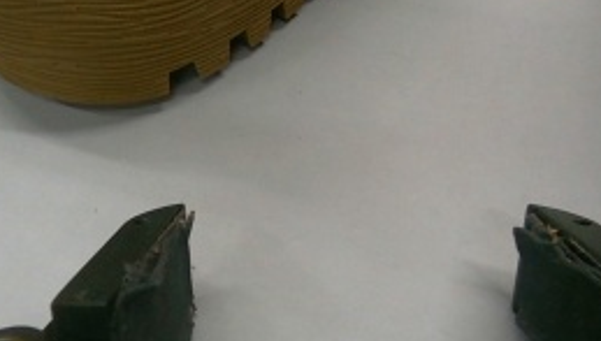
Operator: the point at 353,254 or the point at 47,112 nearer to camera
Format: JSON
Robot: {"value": "point at 353,254"}
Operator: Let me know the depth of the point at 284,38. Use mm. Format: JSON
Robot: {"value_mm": 158}
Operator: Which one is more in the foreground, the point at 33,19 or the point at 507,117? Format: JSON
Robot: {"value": "point at 33,19"}
